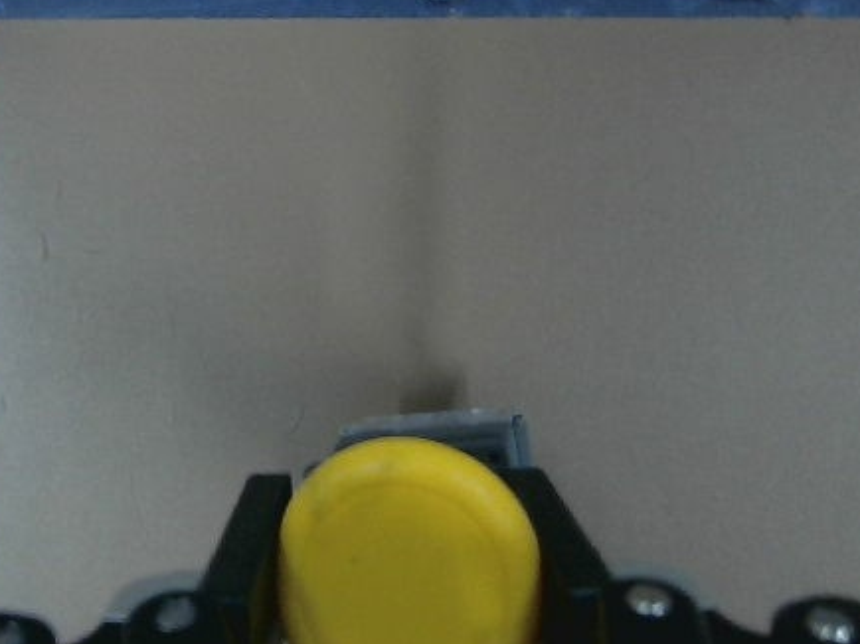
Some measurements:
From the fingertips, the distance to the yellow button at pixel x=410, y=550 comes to 2.9 cm.
